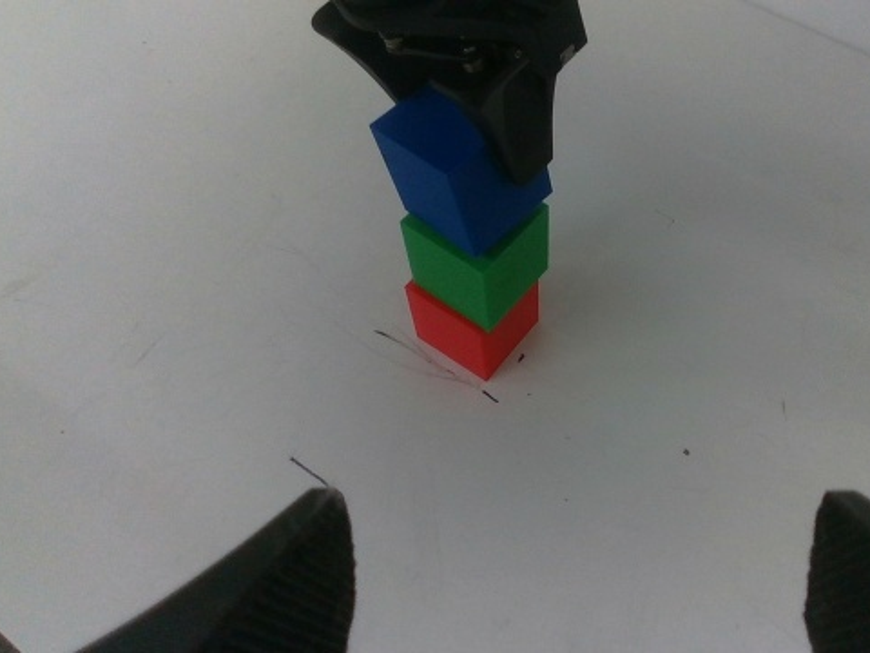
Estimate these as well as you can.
Q: Give the two-axis move, ignoring depth, that centers the gripper on the blue cube at <459, 193>. Report lengths in inches. Reply in plain English.
A: Shift 1.5 in left and 0.4 in up.
Q: I need the approach-axis distance from the fingertips to the blue cube at <459, 193>. Report lengths in inches. Reply in plain English.
A: 8.7 in forward.
Q: How much reach is still needed along the approach axis to get level with the green cube at <479, 283>, in inches? Reply in plain English.
A: 9.9 in.
Q: Verify: TCP axis passes within 0.8 in of the green cube at <479, 283>. True or false?
A: false
